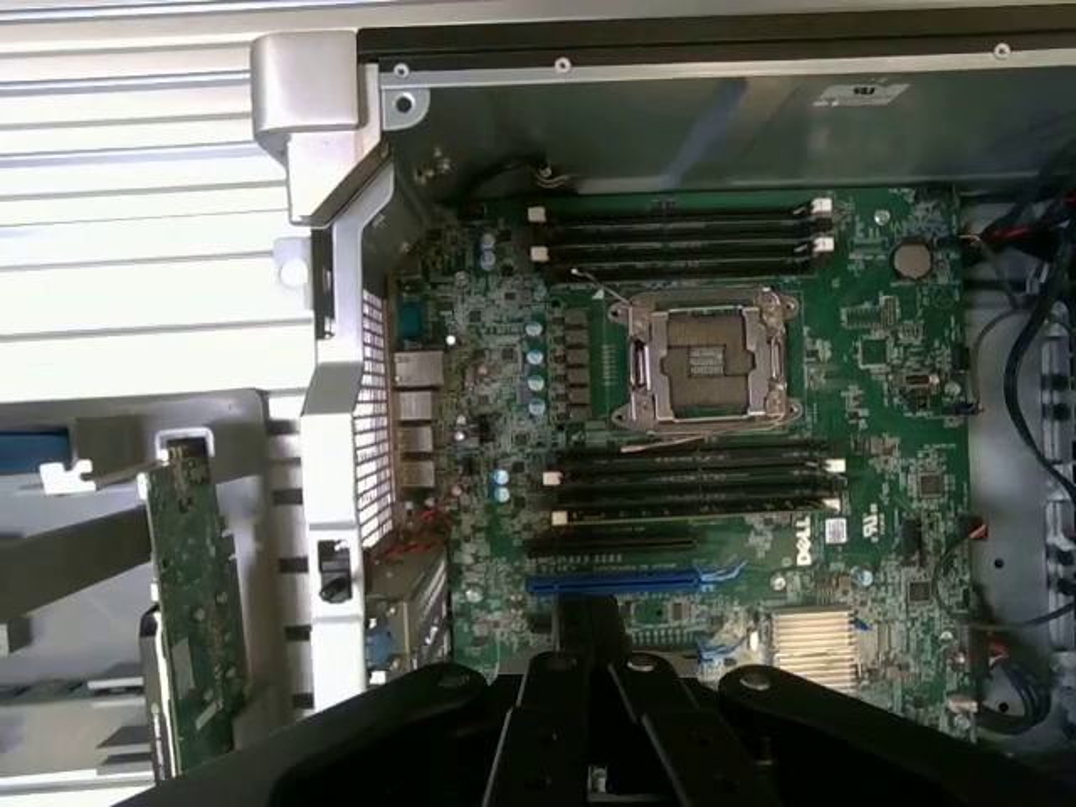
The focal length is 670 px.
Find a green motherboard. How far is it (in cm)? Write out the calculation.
Position in the image: (770, 522)
Edges: (436, 471), (967, 461)
Size in pixels = √((967 - 436)² + (471 - 461)²) = 531 px
True size ≈ 28.7 cm
Depth = focal length · true size / size in pixels = 670 · 28.7 / 531 = 36.2 cm
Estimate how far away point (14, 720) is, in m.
0.371
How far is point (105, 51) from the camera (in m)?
0.371
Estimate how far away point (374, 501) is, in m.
0.275
